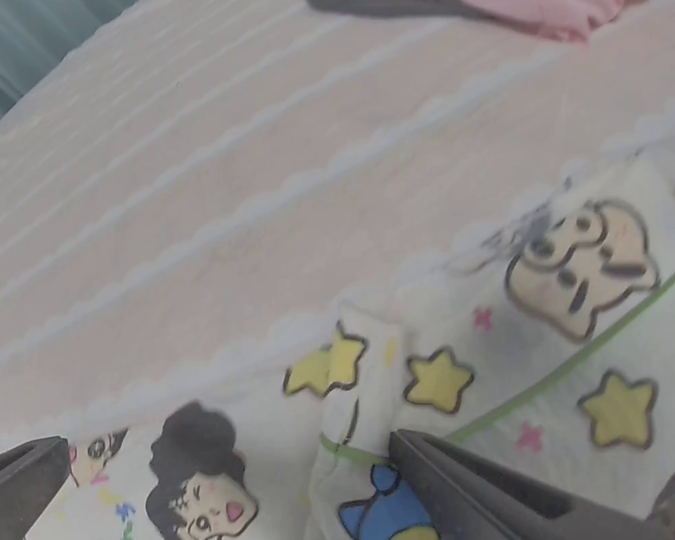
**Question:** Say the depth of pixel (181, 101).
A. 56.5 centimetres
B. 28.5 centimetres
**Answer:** B

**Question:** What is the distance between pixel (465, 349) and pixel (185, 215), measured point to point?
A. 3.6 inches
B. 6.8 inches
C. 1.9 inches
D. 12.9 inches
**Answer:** B

